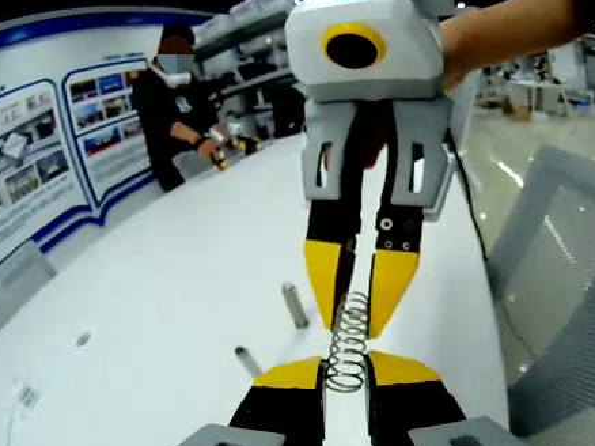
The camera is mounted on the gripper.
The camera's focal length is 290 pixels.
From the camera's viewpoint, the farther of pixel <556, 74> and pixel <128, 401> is pixel <556, 74>.
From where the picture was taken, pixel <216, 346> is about 31.4cm away.
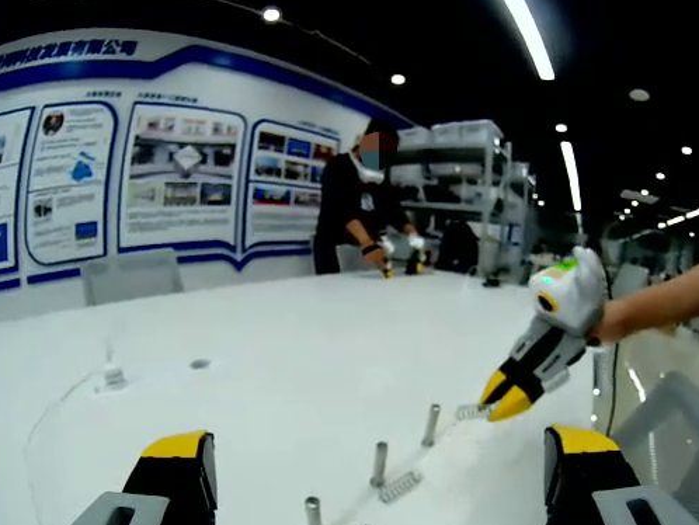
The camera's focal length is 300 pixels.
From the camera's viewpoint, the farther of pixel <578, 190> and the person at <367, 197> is pixel <578, 190>.
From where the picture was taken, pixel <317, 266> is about 169.2cm away.
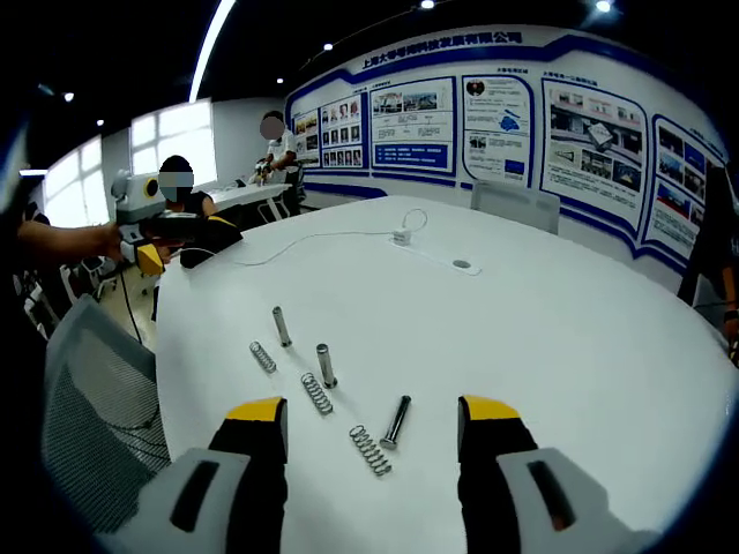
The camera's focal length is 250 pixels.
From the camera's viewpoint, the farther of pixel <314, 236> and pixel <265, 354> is pixel <314, 236>.
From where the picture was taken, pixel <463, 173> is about 203.8cm away.
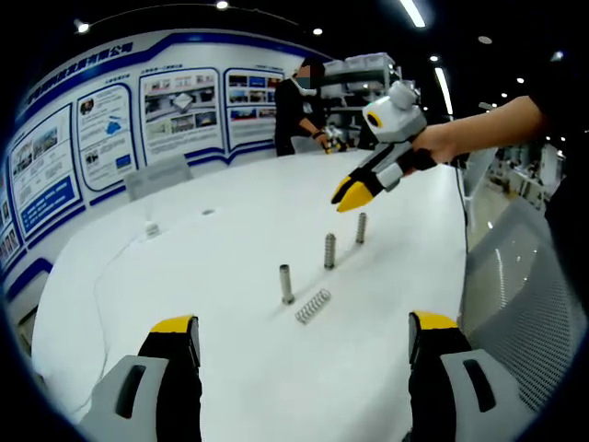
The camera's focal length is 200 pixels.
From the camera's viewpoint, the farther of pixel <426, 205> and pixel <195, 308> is pixel <426, 205>.
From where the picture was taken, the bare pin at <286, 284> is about 22.1cm away.
